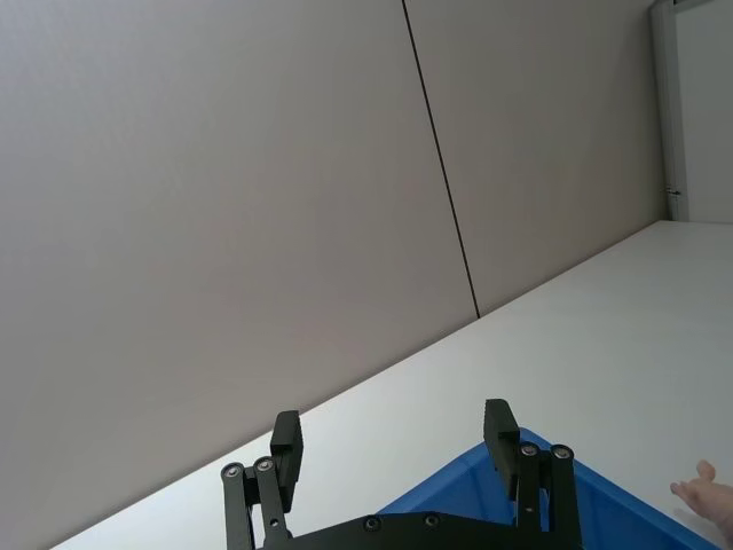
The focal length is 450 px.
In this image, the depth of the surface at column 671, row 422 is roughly 37.7 cm.
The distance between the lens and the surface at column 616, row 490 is 25.4 cm.
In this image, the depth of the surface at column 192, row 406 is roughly 47.7 cm.
